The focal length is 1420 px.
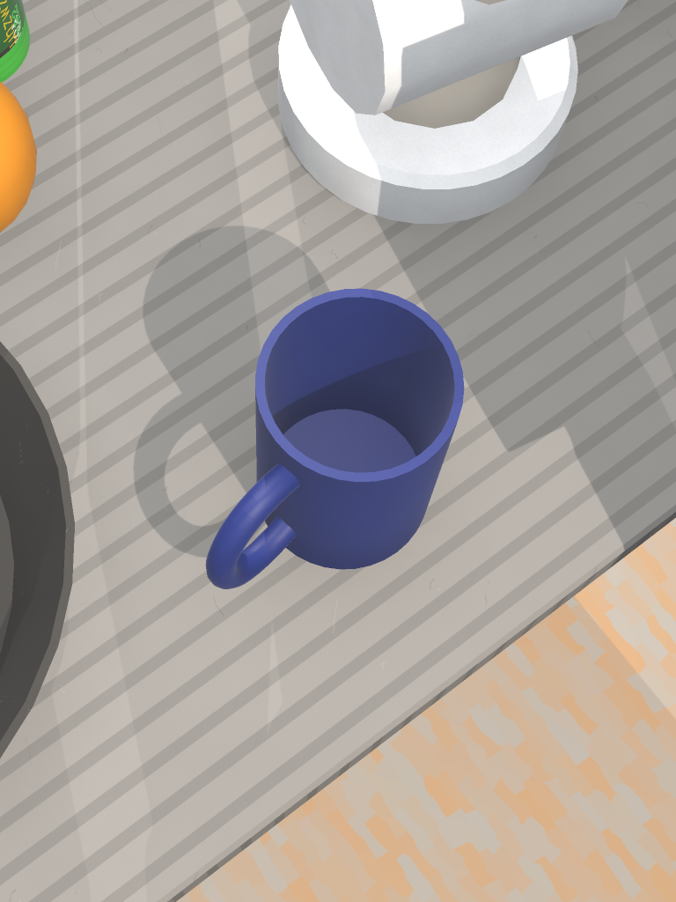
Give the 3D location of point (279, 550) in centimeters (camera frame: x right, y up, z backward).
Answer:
(-2.1, -3.5, -50.0)

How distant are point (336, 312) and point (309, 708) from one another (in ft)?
0.475

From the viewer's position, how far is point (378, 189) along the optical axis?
0.554 m

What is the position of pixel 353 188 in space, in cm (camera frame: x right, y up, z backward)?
(0.6, 10.4, -56.1)

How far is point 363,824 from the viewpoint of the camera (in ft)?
3.855

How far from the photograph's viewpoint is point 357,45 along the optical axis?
1.594 ft

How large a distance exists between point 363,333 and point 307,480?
63 mm

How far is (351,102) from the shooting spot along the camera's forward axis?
0.518 m

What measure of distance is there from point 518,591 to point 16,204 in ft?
0.779

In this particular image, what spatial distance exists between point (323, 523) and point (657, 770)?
0.814 metres

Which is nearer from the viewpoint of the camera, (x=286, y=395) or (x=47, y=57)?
(x=286, y=395)

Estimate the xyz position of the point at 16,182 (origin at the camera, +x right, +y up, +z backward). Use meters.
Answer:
(-0.119, 0.099, -0.527)

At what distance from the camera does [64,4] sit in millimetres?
604

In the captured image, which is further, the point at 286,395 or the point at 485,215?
the point at 485,215

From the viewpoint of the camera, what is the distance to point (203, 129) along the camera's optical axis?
0.587m

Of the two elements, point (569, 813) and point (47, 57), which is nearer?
point (47, 57)

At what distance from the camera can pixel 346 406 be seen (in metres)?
0.540

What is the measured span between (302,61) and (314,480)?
20.2 centimetres

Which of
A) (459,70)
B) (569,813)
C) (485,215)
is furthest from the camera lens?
(569,813)

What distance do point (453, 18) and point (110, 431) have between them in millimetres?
197

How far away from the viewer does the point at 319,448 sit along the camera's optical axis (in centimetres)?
53.7

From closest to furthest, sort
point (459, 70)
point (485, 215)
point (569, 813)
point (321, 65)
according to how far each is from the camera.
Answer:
point (459, 70)
point (321, 65)
point (485, 215)
point (569, 813)

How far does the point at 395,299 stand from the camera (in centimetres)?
45.2
